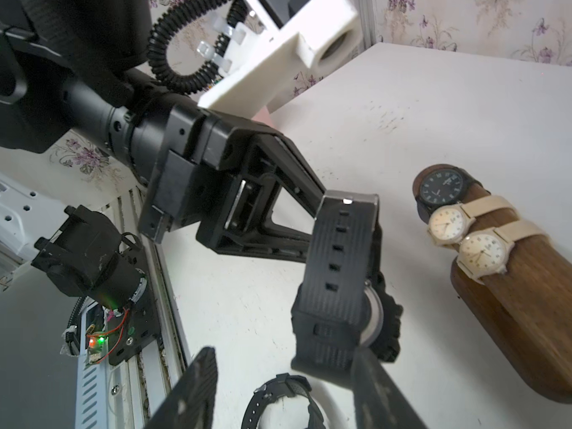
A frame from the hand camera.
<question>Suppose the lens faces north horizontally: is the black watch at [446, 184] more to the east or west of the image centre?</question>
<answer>East.</answer>
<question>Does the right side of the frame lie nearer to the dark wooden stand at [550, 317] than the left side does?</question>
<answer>Yes.</answer>
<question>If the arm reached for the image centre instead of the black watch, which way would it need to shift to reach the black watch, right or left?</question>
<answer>Right.</answer>
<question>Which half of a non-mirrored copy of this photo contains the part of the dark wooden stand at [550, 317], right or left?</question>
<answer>Right.</answer>
